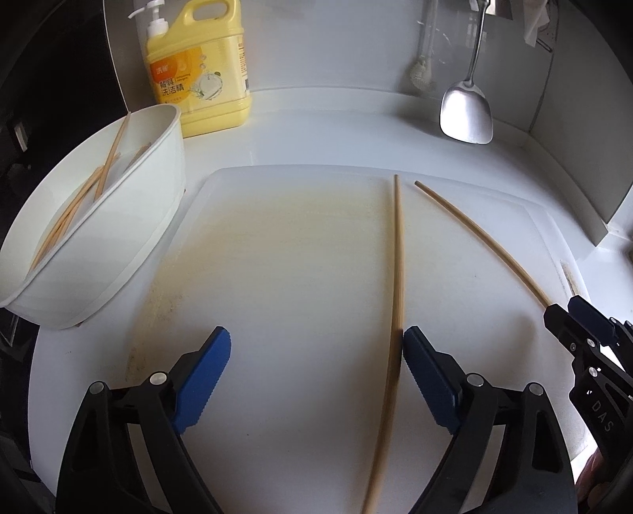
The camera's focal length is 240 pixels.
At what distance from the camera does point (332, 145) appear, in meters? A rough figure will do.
0.26
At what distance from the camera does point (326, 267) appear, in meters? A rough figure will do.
0.15
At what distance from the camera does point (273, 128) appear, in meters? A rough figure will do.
0.29
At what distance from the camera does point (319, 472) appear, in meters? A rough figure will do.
0.08
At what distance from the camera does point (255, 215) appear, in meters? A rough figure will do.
0.17
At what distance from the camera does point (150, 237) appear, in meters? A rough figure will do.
0.15
